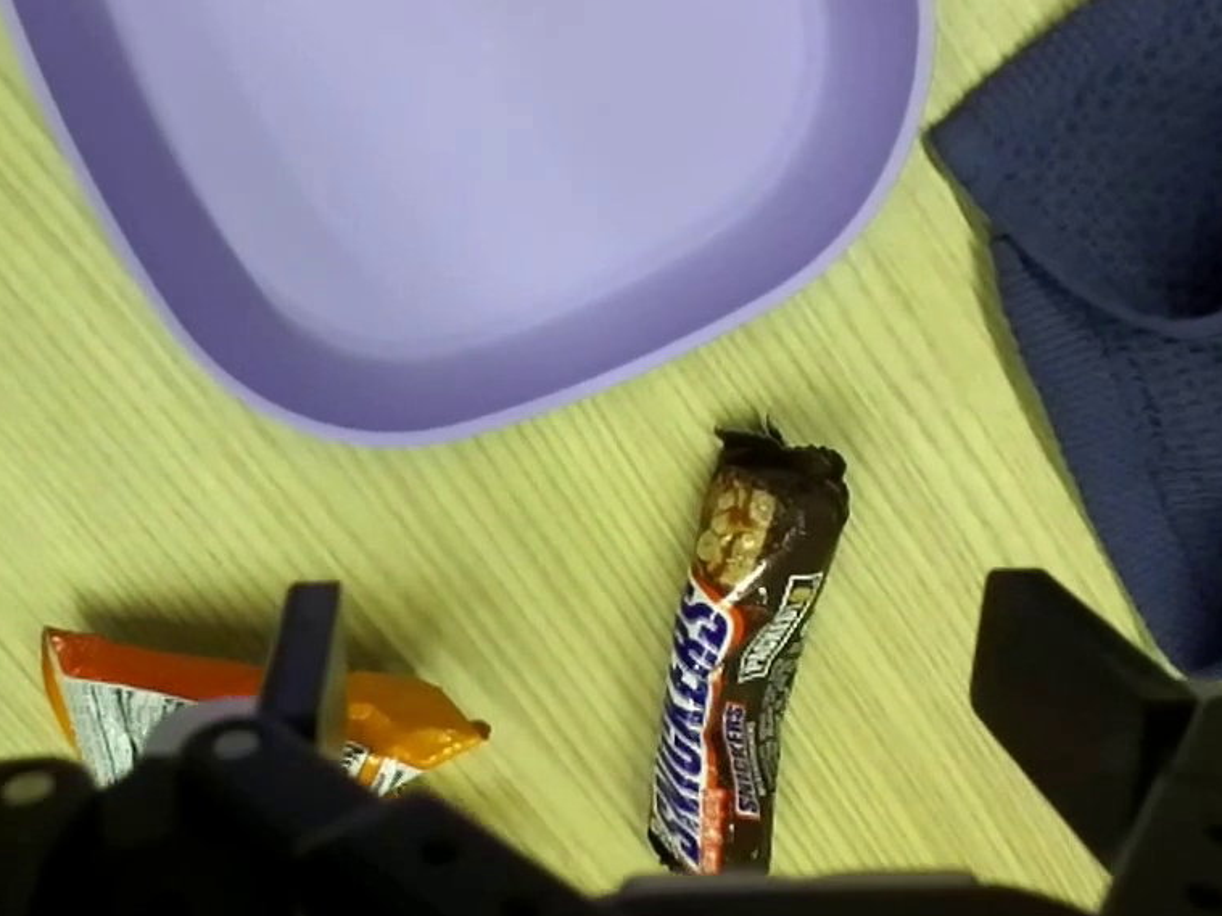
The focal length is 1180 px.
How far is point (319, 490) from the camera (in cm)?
31.5
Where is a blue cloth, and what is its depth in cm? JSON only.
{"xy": [1198, 158], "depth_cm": 26.8}
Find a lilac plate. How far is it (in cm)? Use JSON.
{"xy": [475, 150], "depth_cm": 28.6}
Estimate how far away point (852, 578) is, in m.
0.314
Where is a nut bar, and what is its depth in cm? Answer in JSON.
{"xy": [776, 504], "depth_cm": 27.6}
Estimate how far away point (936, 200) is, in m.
0.285
